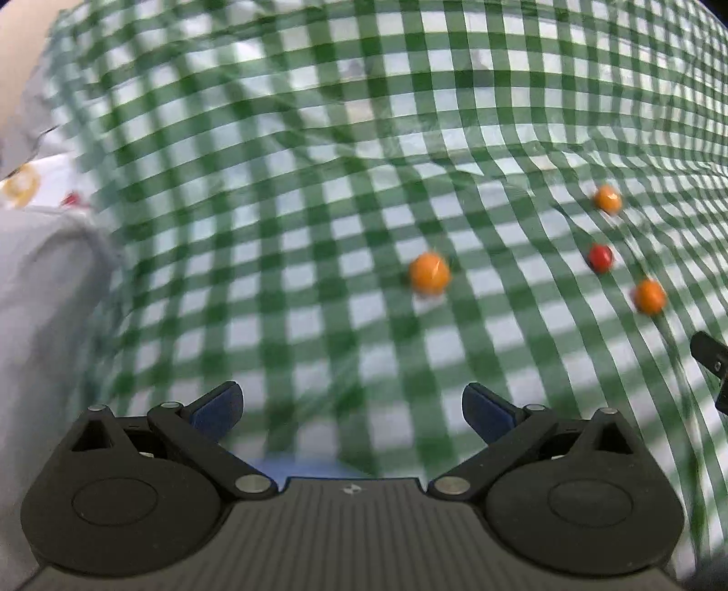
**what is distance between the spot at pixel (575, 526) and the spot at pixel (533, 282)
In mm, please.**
Around 307 millimeters, point to point.

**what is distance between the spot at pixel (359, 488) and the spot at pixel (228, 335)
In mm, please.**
Around 275 millimeters, point to point.

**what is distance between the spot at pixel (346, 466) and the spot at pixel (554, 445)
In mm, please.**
Around 188 millimeters, point to point.

